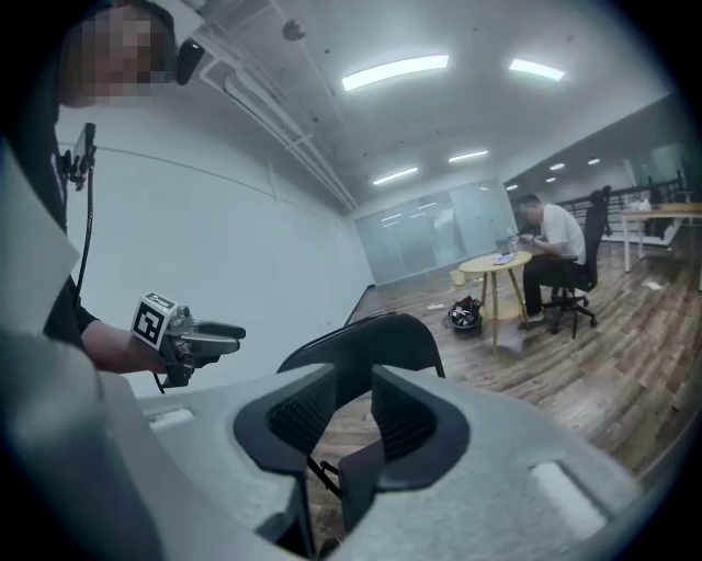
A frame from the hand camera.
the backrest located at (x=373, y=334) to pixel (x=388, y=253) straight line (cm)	488
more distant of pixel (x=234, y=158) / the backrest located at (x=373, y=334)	pixel (x=234, y=158)
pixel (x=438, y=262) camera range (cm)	470
